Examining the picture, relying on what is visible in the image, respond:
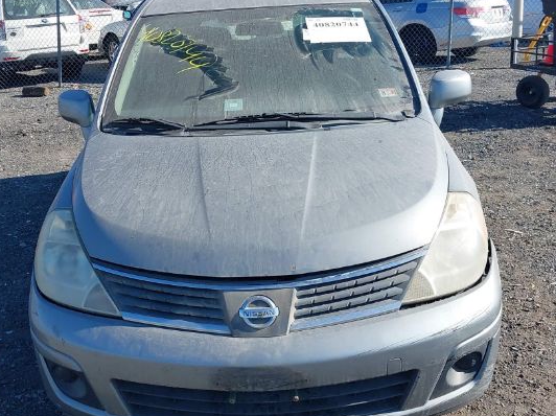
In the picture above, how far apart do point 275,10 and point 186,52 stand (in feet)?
1.94

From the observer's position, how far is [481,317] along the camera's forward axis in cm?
262

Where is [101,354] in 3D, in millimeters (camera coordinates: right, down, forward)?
(-634, 528, 2459)

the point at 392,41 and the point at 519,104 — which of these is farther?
the point at 519,104

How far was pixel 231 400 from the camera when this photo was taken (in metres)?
2.46

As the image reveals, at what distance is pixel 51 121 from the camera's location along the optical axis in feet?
31.5

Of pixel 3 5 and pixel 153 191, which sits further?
pixel 3 5

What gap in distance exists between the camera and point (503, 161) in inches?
275

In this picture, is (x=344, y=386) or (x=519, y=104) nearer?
(x=344, y=386)

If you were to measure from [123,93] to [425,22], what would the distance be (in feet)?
34.2

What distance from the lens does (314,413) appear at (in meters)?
2.50

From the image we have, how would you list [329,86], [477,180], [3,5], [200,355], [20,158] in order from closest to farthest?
[200,355]
[329,86]
[477,180]
[20,158]
[3,5]

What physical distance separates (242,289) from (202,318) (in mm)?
184

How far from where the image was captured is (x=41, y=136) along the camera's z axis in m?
8.72

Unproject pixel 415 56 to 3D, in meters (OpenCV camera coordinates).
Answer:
(2.67, -2.94, 13.61)

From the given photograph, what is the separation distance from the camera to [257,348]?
94.2 inches

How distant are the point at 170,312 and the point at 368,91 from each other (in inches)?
69.4

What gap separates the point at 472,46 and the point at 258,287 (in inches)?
453

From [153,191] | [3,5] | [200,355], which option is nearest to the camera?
[200,355]

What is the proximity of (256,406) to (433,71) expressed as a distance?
11304mm

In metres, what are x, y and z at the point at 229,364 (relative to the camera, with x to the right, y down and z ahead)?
(-0.17, 0.54, 2.37)

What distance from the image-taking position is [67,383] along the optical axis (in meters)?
2.63

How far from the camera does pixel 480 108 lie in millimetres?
9569
